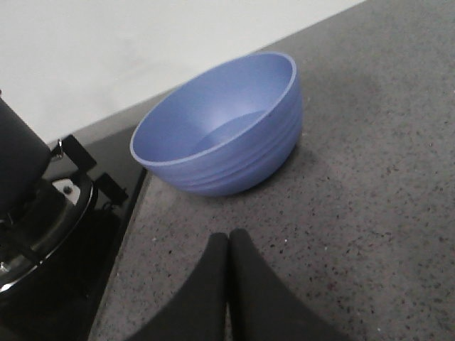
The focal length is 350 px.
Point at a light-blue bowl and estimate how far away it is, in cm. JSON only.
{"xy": [225, 131], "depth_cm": 35.1}
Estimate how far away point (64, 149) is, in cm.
40.1
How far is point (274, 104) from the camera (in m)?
0.223
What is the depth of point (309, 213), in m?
0.242
